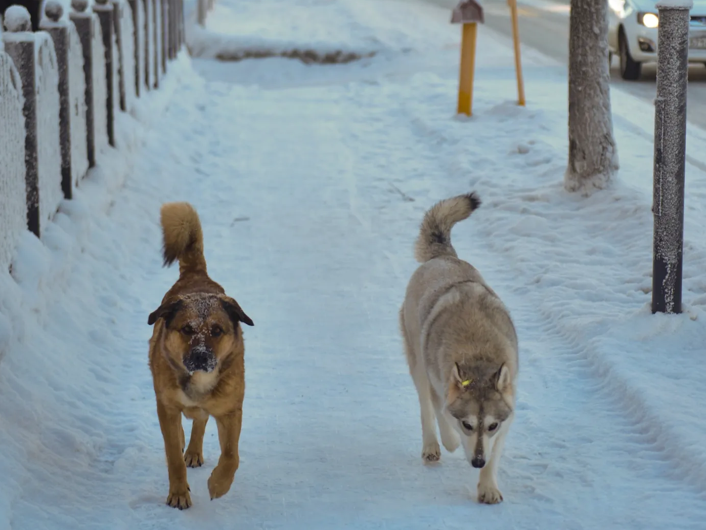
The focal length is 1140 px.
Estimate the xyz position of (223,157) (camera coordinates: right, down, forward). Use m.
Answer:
(-1.50, -1.24, 13.20)

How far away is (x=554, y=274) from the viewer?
8.54m

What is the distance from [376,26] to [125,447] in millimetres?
22047

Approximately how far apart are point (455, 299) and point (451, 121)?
983cm

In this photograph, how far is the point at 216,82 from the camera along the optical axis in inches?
765

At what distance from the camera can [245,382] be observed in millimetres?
6364

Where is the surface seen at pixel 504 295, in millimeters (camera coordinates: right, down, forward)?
(1100, 223, 8267)

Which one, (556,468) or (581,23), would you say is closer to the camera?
(556,468)

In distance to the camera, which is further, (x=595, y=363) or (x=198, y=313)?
(x=595, y=363)

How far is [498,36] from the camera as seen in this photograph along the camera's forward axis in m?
25.3

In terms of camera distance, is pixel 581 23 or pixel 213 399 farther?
pixel 581 23

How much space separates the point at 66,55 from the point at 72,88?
0.41 meters

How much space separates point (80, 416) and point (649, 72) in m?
15.6

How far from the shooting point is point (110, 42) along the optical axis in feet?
37.0

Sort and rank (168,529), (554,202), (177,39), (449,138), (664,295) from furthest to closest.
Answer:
(177,39)
(449,138)
(554,202)
(664,295)
(168,529)

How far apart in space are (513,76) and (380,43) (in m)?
4.75

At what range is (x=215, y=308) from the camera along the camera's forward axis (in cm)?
501

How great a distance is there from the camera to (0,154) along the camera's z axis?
688 centimetres

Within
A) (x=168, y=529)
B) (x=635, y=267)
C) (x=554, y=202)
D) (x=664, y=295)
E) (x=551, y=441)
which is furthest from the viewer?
(x=554, y=202)

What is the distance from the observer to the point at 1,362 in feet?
19.4

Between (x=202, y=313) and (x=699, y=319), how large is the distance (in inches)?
137

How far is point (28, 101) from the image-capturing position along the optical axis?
25.1 feet

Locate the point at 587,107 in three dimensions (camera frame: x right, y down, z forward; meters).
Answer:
(2.22, -1.49, 10.81)
